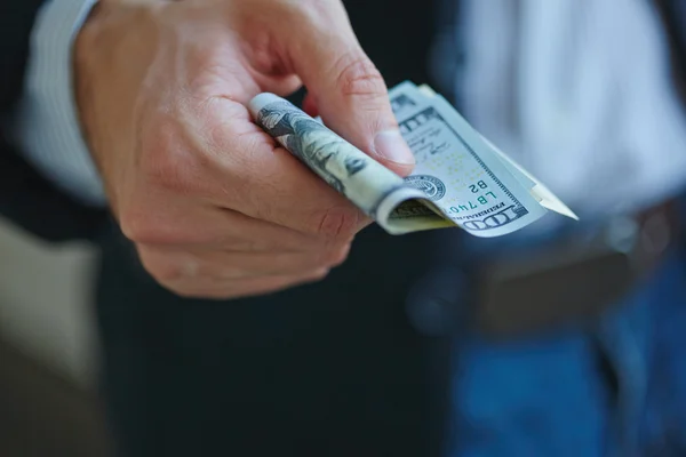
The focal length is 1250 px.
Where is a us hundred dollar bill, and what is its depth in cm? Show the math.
Position in the image: (435, 177)
Edges: (254, 118), (574, 216)
Size in the image = sqrt((574 - 254)^2 + (216 - 118)^2) = 335 px
Physical size ≈ 9.5 cm
Distance from the camera = focal length * physical size / size in the image = 1250 * 9.5 / 335 = 35.4 cm
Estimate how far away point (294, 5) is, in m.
0.36
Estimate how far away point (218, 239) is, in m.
0.37
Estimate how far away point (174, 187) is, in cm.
35.5
